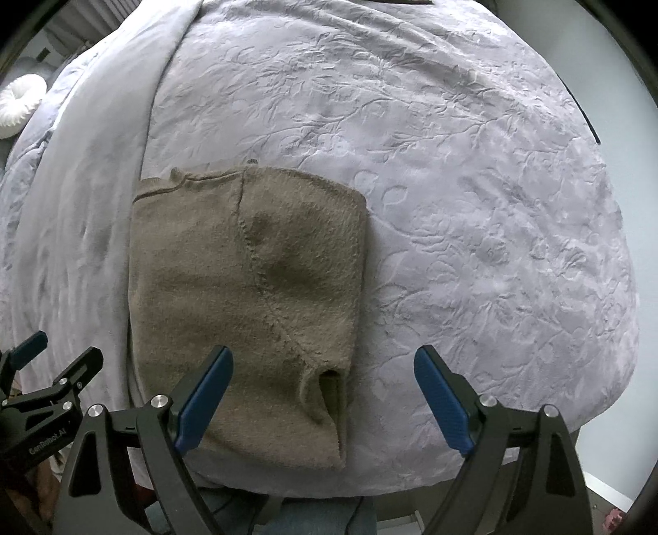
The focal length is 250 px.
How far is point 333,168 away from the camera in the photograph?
10.57 inches

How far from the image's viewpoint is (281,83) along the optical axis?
0.857ft

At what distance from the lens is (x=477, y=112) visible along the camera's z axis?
9.22 inches

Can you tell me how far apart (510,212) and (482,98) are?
0.174 m

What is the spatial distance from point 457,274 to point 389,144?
173mm

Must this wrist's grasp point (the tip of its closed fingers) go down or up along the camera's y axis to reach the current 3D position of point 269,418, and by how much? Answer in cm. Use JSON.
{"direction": "down", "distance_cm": 8.7}

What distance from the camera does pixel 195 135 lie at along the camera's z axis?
0.271 m

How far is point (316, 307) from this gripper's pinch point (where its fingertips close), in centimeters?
8.8

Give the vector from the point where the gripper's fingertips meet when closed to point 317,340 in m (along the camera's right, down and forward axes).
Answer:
(-0.005, 0.012, 0.074)

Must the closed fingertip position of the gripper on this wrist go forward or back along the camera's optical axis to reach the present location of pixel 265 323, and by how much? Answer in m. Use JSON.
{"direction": "forward", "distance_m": 0.082}

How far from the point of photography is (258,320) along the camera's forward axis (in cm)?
21.2

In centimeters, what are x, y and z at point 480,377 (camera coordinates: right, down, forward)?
(17.2, 10.5, 22.1)

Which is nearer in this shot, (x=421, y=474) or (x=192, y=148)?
(x=421, y=474)

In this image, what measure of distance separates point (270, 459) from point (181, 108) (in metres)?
0.461

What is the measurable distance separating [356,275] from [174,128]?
1.106 ft

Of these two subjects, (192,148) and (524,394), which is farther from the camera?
(192,148)

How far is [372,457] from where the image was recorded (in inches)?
8.78

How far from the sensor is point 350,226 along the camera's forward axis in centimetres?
22.5

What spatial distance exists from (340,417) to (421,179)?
26.8 centimetres

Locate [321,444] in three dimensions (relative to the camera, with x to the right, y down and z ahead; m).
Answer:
(-0.001, 0.140, 0.185)

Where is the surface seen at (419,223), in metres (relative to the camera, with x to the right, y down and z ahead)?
(0.104, -0.062, 0.252)

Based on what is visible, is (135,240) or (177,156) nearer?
(135,240)

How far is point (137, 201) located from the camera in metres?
0.236

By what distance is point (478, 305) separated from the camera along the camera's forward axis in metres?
0.233

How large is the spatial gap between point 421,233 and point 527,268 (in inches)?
5.82
